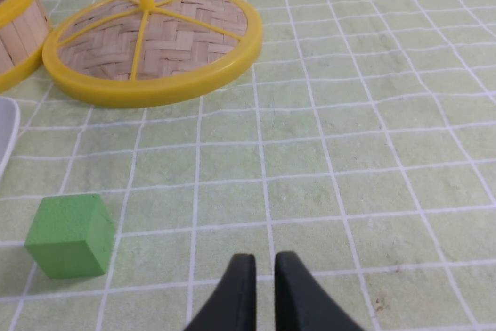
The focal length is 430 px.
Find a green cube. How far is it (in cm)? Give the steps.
Location: (72, 229)
Edge pixels: (26, 239), (114, 233)
Size in the image = √((114 - 26)² + (239 - 233)²) = 88 px
Actual size ≈ 5.1 cm
Distance = focal length · actual size / size in the image = 430 · 5.1 / 88 = 24.9 cm
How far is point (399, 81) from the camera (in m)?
0.38
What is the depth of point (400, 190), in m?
0.29
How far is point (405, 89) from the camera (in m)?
0.37
